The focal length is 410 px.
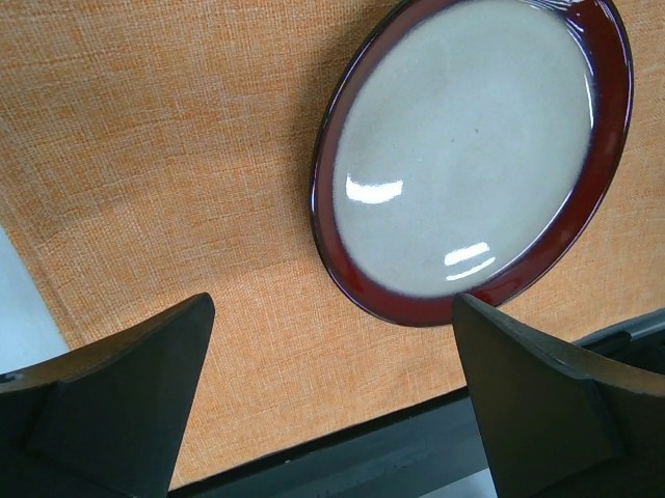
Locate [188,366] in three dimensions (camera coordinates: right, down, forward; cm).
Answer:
(-4.5, 3.4, 12.5)

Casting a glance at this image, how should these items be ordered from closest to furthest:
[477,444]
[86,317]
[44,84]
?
[44,84], [86,317], [477,444]

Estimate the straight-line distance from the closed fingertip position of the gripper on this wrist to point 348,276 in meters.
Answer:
0.08

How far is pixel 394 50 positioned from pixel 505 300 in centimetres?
18.1

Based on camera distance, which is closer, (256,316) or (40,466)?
(40,466)

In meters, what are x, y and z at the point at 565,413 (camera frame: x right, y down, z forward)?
(0.044, 0.030, 0.076)

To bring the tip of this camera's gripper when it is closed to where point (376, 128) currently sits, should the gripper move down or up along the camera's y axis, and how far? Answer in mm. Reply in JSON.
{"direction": "up", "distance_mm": 80}

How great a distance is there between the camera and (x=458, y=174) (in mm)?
232

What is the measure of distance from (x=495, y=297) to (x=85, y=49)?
0.862 feet

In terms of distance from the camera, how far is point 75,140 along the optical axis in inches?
6.41

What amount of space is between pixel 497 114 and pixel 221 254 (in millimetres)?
167

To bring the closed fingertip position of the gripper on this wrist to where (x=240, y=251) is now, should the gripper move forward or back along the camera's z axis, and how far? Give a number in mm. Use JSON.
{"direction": "forward", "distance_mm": 67}

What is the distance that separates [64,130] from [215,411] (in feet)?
0.58

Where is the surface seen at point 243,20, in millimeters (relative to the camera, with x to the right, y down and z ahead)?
(-38, -98, 168)

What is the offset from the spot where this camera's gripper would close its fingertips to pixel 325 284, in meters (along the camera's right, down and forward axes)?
(-0.004, 0.001, 0.097)

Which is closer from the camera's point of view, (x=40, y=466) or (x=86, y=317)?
(x=40, y=466)

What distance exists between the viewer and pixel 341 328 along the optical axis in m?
0.27

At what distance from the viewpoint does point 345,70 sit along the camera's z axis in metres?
0.17

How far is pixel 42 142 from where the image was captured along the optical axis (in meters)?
0.16

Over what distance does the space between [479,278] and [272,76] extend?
0.604 ft

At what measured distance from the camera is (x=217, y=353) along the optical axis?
0.24m

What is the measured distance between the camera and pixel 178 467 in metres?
0.25

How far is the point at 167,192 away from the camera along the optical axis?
189 mm

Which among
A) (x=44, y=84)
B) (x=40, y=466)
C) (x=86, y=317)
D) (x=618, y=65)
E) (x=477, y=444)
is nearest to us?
(x=40, y=466)

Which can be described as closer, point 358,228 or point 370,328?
point 358,228

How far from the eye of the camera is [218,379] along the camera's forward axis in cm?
24.7

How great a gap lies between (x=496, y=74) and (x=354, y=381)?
0.21 m
